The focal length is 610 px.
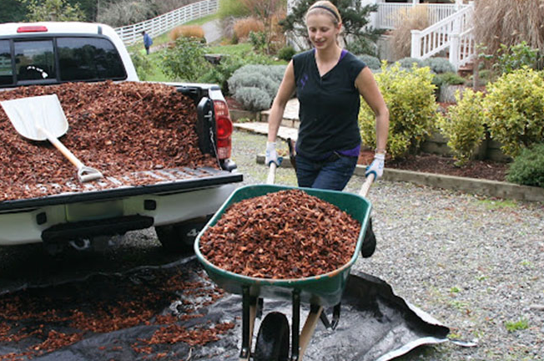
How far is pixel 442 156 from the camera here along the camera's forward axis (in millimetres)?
8282

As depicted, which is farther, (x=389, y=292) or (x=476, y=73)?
(x=476, y=73)

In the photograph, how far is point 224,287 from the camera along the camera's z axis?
289 cm

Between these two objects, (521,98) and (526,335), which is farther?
(521,98)

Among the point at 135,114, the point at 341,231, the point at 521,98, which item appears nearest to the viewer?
the point at 341,231

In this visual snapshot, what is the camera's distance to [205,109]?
4368mm

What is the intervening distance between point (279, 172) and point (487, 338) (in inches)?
191

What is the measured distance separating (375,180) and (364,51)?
54.4ft

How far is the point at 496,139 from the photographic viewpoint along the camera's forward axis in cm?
717

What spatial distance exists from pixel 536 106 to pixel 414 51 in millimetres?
9210

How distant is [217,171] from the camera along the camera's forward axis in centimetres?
422

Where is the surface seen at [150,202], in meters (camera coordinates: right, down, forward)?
(-0.81, 0.15, 4.09)

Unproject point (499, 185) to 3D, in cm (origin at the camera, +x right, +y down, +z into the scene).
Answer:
(250, 5, 677)

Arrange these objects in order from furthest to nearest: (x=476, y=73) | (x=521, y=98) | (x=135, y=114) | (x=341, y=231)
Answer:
(x=476, y=73) > (x=521, y=98) > (x=135, y=114) > (x=341, y=231)

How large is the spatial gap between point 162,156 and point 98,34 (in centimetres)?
185

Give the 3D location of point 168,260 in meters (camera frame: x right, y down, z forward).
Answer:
(-0.86, 0.66, 5.10)

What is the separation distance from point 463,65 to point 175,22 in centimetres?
3024

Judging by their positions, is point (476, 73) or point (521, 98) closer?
point (521, 98)

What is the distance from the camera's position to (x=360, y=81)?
367cm

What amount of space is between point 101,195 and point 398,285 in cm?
224

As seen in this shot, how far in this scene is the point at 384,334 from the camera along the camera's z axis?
365cm

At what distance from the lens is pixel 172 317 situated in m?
3.98

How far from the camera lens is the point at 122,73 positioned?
18.8 ft
